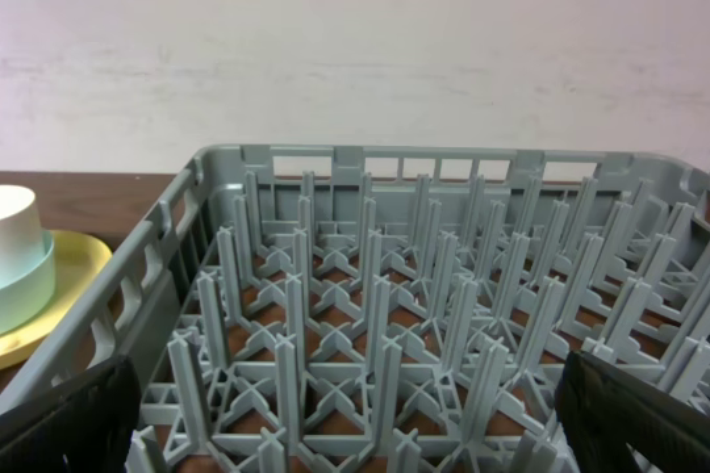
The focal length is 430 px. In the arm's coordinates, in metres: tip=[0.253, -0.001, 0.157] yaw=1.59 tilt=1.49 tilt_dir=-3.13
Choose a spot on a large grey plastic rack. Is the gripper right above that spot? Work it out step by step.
Large grey plastic rack: at (351, 297)
Spot straight below the gripper: below the image
Offset right in the image ≈ 0.008 m
Offset up in the image ≈ 0.233 m
Image right, in the arm's axes = (cos(yaw), sin(yaw)) = (cos(1.59), sin(1.59)) = (-0.019, 1.000)
Image up, in the arm's axes = (-sin(yaw), cos(yaw)) = (-1.000, -0.019)
Move = offset right × image right + offset up × image up = 0.008 × (-0.019, 1.000) + 0.233 × (-1.000, -0.019) = (-0.233, 0.004) m
Goal = tip + move = (0.253, -0.001) + (-0.233, 0.004) = (0.020, 0.003) m
Length of the move = √((-0.233)² + 0.004²) = 0.233 m
Lined up (within 0.02 m)? 0.233 ≥ 0.02, so no
